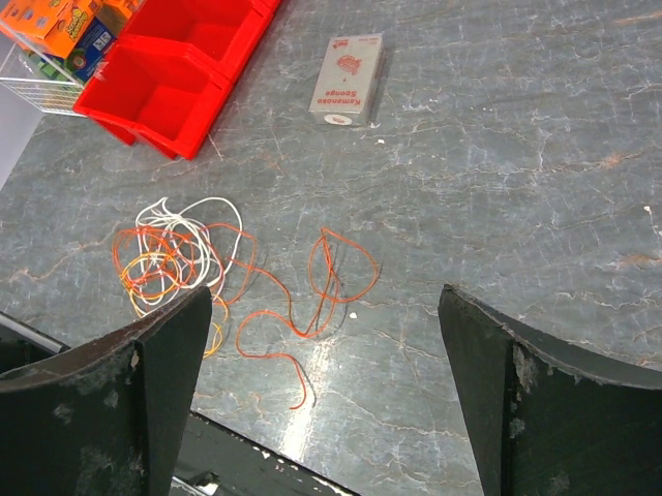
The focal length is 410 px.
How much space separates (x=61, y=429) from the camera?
0.219 ft

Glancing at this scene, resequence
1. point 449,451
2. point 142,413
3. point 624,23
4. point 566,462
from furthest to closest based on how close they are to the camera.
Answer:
point 624,23
point 449,451
point 142,413
point 566,462

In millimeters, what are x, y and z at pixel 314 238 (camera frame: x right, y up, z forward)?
(-16, 12, 453)

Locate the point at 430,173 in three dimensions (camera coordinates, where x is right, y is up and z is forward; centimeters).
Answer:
(11.0, 8.2, 43.7)

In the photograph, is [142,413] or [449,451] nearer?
[142,413]

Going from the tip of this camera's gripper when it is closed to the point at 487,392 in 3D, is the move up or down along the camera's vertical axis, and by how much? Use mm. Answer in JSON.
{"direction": "down", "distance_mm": 20}

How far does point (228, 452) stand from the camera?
0.404m

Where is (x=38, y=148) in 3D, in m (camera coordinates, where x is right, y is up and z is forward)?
(-0.479, 0.166, 0.659)

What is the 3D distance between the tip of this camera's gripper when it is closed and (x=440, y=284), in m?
0.271

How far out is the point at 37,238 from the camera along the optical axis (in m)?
0.590

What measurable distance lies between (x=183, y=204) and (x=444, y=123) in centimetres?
33.8

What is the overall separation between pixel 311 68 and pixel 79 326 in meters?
0.452

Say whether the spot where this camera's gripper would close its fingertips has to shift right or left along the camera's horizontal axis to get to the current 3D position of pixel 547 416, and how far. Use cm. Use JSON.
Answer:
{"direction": "right", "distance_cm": 4.5}

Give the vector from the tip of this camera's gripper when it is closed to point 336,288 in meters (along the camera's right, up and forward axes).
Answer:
(0.010, -0.024, 0.276)

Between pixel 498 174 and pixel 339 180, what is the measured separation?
17.0cm

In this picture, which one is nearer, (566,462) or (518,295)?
(566,462)

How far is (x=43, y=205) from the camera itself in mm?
610

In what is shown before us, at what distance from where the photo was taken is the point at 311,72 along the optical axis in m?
0.534

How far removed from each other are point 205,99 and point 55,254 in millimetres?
309

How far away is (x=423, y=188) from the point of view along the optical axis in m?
0.434

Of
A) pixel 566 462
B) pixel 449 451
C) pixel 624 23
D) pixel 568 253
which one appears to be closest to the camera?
pixel 566 462

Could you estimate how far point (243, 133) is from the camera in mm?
534

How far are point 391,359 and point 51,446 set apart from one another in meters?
0.347

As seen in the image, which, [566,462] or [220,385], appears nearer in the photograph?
[566,462]

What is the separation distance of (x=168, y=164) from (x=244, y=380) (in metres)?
0.318

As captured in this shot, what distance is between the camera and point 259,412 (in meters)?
0.409

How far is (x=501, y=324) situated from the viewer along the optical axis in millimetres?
105
